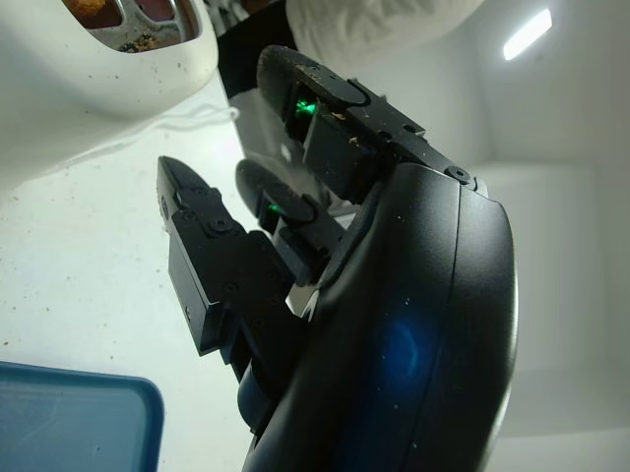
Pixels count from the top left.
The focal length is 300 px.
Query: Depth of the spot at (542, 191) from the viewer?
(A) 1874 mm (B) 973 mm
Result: A
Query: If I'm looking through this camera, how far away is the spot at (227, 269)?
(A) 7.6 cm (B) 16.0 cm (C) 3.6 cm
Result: A
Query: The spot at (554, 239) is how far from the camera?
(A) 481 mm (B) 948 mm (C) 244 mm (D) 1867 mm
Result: D
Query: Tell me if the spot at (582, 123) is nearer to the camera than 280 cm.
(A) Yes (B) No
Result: A
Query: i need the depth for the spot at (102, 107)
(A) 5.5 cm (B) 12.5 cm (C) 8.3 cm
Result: C
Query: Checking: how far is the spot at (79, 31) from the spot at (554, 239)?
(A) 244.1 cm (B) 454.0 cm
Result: A
